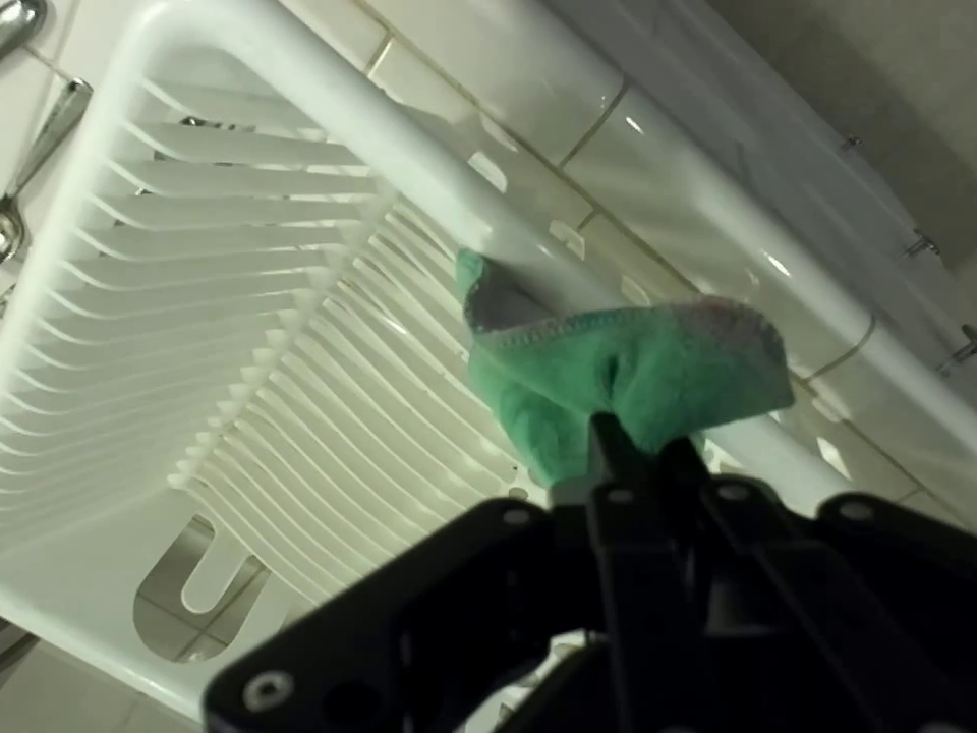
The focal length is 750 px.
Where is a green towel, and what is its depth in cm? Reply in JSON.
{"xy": [675, 368], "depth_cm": 17.6}
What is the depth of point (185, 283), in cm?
28.2
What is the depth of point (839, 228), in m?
0.505
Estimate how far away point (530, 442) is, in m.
0.182
